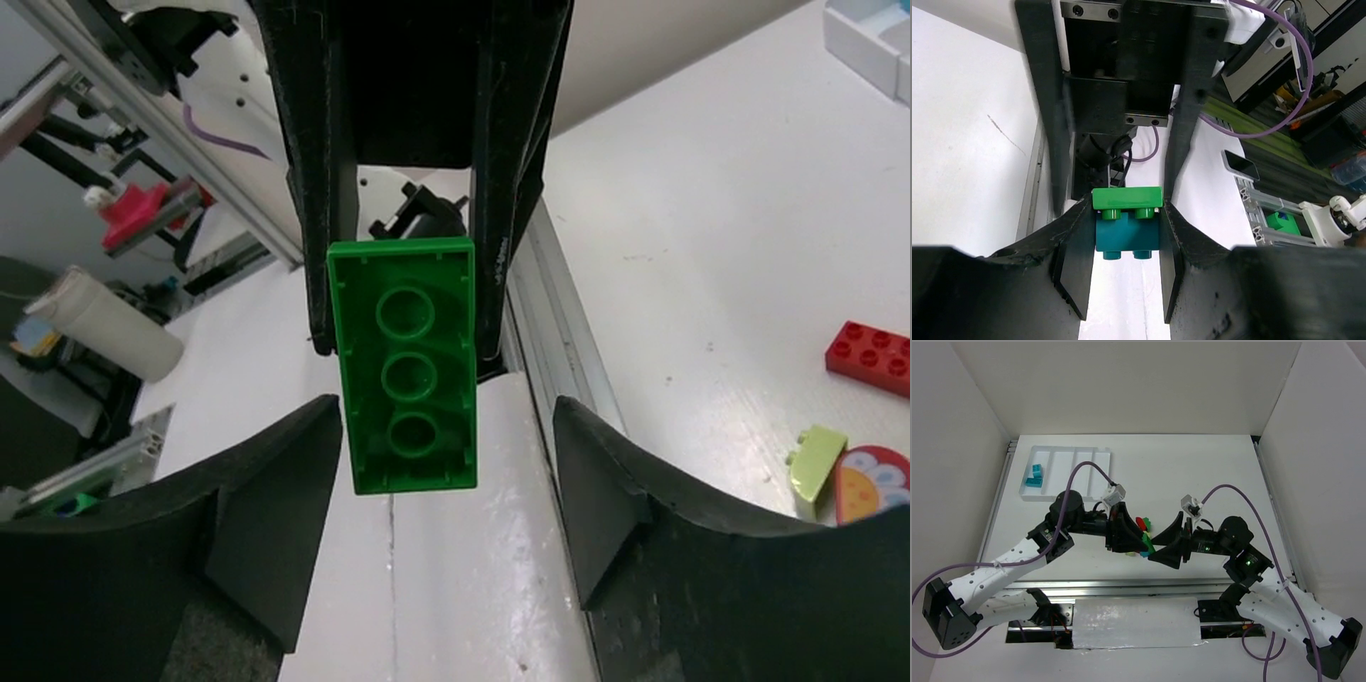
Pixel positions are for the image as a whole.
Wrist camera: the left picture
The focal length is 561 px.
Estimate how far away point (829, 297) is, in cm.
41.1
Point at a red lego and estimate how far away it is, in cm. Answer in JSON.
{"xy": [869, 357], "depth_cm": 35.6}
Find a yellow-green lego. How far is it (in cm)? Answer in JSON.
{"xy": [817, 462], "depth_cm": 32.3}
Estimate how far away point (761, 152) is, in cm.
52.7
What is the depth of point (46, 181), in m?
2.277
